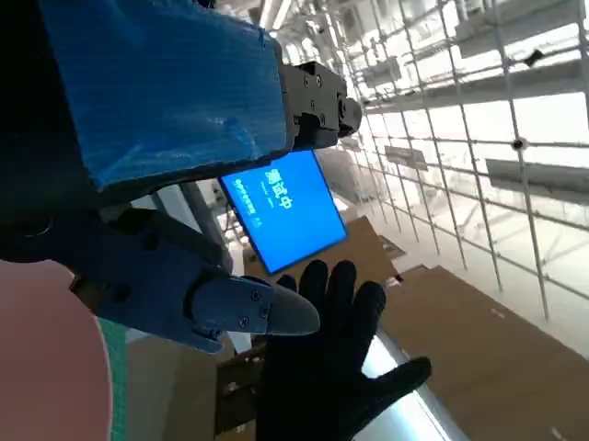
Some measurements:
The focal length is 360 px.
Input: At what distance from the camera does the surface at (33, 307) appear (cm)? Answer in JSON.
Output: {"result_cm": 27.5}
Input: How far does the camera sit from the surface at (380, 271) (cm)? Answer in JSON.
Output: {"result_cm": 355.7}
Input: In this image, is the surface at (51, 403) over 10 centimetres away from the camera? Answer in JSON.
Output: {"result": true}
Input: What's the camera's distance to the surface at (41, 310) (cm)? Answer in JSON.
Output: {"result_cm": 27.9}
